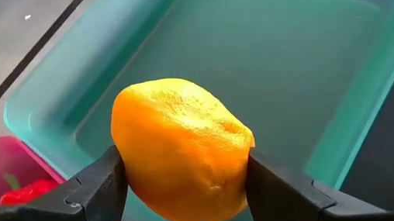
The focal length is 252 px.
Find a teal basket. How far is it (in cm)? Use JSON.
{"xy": [287, 64], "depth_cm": 19.0}
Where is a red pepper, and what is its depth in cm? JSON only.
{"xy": [27, 192], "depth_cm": 13.6}
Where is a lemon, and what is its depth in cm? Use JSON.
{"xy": [180, 149], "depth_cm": 8.4}
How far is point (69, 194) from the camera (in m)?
0.06
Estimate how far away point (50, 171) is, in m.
0.13
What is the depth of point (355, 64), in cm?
17.8
